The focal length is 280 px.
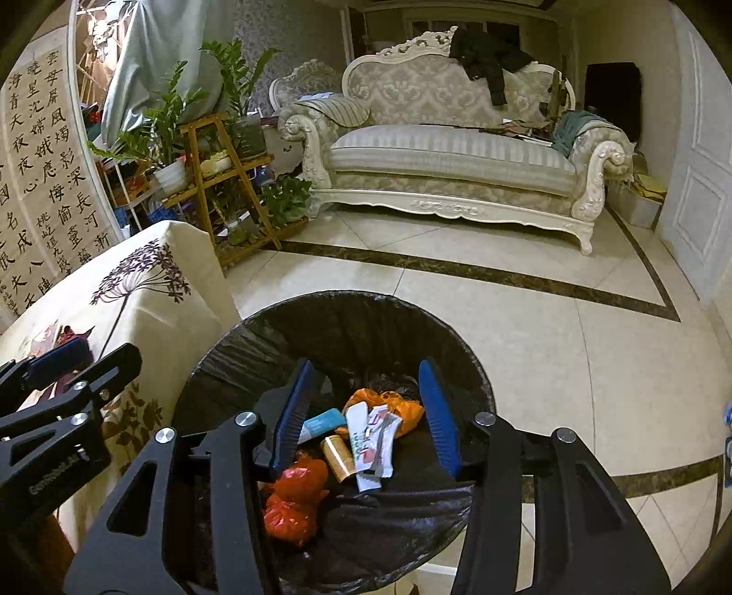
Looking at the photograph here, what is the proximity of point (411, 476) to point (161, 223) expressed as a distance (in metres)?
0.47

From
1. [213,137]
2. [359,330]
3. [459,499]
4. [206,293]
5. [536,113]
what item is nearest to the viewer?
[459,499]

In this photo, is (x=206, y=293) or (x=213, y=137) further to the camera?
(x=213, y=137)

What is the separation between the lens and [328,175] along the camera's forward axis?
1467 mm

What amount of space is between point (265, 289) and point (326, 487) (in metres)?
1.11

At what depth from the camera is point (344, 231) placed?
1.49 meters

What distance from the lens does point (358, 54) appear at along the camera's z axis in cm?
342.4

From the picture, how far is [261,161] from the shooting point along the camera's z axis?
1.14m

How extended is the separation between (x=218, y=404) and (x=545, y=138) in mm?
1626

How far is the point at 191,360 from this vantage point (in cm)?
24.9

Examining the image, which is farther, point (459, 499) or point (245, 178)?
point (245, 178)

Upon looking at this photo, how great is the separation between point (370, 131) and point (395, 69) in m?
0.70

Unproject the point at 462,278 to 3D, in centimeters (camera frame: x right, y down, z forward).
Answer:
(40.3, -7.3, 114.6)

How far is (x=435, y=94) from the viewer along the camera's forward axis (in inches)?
57.44

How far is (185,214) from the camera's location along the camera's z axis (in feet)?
4.26

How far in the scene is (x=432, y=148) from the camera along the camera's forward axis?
1.17 metres

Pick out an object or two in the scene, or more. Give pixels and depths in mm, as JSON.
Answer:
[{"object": "white wrapper", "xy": [373, 444], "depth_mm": 225}, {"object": "bin", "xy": [347, 315], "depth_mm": 302}, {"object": "light blue pack", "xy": [322, 423], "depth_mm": 248}, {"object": "tiled floor", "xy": [525, 320], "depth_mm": 935}, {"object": "gold can", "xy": [338, 457], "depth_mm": 225}, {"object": "orange bag", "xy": [293, 499], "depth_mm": 179}]

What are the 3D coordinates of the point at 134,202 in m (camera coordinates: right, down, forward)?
(-1.127, -0.449, 0.969)
